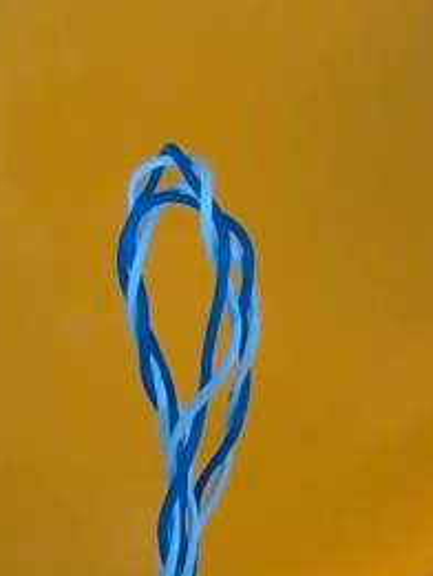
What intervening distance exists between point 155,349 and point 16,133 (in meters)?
0.062

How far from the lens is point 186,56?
18.7cm

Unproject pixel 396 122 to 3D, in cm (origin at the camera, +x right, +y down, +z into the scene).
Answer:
(4.1, -3.8, 19.8)

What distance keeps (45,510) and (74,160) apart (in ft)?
0.316

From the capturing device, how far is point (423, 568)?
25.2cm

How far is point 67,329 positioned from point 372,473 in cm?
9.0

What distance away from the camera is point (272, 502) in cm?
23.7

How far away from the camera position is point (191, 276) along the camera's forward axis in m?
0.208

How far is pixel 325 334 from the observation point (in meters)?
0.218

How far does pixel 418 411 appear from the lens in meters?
0.230

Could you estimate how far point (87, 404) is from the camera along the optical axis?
0.720ft

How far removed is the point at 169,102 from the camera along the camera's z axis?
0.626 feet

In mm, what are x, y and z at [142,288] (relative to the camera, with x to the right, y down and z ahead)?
(-17, 0, 204)

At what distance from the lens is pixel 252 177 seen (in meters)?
0.200

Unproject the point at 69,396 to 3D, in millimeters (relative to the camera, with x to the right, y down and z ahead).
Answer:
(-37, 27, 218)

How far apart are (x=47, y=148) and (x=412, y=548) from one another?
0.149 meters
